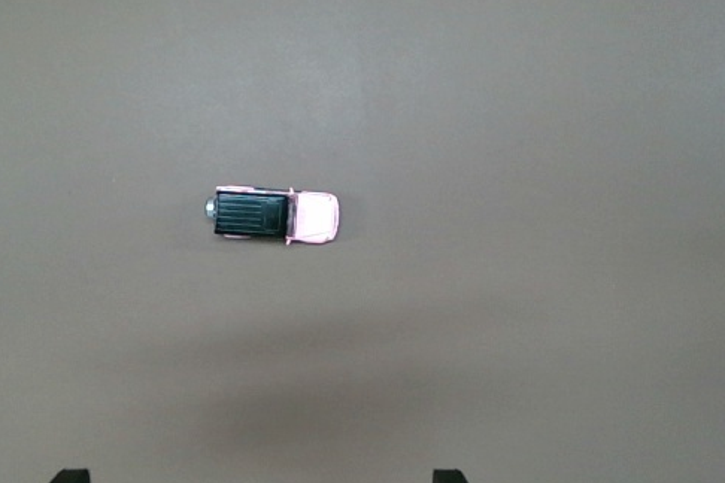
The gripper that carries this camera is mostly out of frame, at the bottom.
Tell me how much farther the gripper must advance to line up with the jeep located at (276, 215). 0.411 m
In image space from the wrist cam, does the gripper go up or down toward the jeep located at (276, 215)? up
